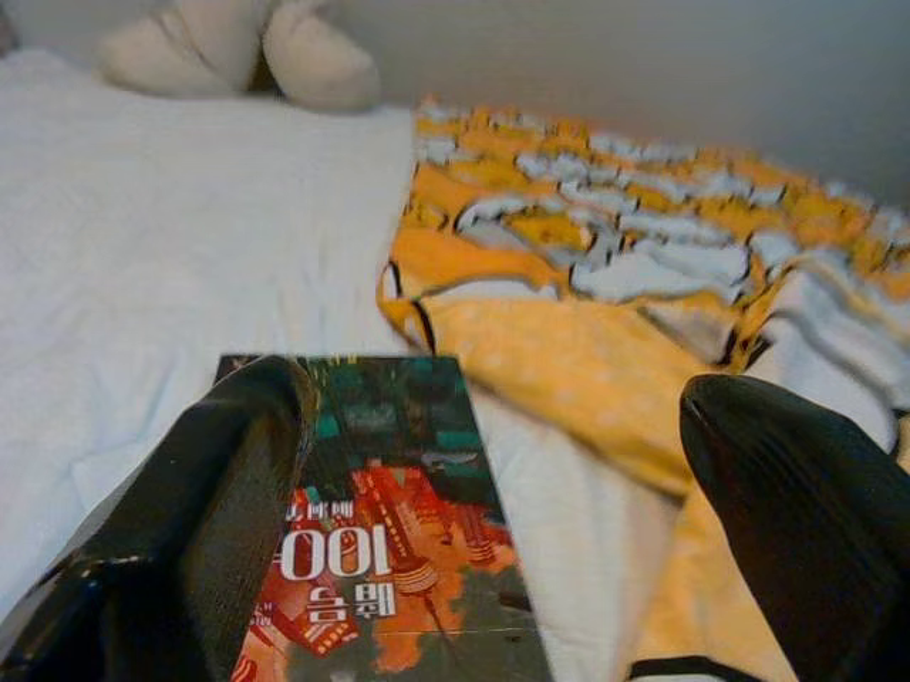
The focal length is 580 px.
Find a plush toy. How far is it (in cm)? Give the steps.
Pixel: (196, 49)
Edge pixels: (100, 55), (367, 55)
Size in pixels = 367 - 100 = 267 px
Physical size: about 45.4 cm
Distance from the camera = focal length * physical size / size in pixels = 580 * 45.4 / 267 = 98.6 cm
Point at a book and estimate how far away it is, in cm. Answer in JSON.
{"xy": [393, 583], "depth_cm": 23.2}
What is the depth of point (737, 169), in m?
1.09
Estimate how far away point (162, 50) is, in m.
0.99
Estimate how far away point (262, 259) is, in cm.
50.2
